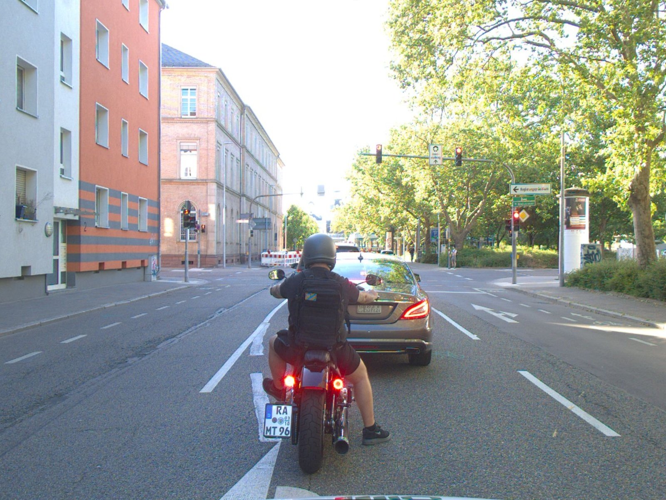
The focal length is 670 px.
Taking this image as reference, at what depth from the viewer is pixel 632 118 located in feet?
61.4

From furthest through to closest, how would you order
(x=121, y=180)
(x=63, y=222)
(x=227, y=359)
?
(x=121, y=180), (x=63, y=222), (x=227, y=359)

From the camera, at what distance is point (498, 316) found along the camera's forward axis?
50.9 ft

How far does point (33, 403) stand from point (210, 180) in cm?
4207

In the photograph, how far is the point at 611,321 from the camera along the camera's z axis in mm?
14896

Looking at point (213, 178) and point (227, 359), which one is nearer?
point (227, 359)

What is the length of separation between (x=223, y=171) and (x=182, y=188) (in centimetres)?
421

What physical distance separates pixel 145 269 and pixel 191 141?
20.5m

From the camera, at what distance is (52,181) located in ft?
65.2

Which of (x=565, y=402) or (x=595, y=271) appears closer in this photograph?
(x=565, y=402)

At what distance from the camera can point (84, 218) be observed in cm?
2235

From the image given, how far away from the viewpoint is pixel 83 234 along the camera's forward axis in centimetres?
2219

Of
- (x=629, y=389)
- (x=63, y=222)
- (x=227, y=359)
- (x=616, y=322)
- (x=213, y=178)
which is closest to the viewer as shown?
(x=629, y=389)

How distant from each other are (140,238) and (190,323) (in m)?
15.4

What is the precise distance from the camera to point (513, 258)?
165ft

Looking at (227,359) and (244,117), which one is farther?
(244,117)

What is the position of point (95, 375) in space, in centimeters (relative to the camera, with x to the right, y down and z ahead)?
(-296, 149, 849)

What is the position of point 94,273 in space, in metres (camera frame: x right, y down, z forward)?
(-8.35, 0.79, 23.84)

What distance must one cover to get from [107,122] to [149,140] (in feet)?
16.7

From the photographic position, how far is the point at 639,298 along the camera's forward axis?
64.7 ft

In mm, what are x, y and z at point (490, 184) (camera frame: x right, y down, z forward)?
(14909, -5872, 63227)

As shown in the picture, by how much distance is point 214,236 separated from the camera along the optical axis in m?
48.4

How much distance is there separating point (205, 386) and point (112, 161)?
19.3 m
